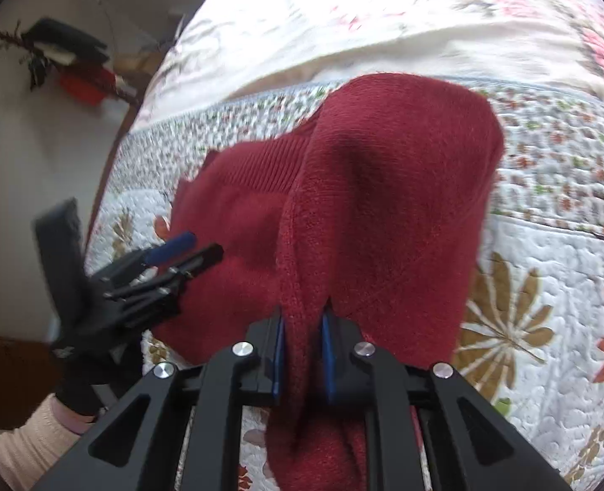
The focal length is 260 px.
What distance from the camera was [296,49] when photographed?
32.6 centimetres

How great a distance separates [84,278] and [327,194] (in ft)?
0.596

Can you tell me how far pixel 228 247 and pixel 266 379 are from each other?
0.222 meters

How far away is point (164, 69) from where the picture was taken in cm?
56.5

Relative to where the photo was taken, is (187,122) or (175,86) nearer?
(187,122)

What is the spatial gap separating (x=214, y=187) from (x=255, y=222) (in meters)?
0.086

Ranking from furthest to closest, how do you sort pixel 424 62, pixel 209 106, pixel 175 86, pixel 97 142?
pixel 97 142
pixel 175 86
pixel 209 106
pixel 424 62

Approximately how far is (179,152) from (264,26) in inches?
12.59

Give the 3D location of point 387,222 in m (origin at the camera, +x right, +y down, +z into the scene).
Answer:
(0.040, -0.011, 0.117)

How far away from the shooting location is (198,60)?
47.5cm

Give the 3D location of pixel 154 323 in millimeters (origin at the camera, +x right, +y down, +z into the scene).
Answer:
(-101, 54, 150)

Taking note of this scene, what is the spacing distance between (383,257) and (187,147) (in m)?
0.403

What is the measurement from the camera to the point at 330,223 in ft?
0.354

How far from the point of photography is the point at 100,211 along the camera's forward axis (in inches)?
21.99

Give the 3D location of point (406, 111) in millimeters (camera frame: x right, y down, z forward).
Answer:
(53, -68, 110)

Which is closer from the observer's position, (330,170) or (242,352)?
(242,352)

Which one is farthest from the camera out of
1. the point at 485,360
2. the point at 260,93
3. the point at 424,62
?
the point at 260,93

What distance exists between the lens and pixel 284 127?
30.7 cm

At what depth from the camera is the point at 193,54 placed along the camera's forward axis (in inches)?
19.45

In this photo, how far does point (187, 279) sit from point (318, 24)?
429 millimetres

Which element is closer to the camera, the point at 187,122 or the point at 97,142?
the point at 187,122

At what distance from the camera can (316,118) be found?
263 mm

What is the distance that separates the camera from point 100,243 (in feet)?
1.654
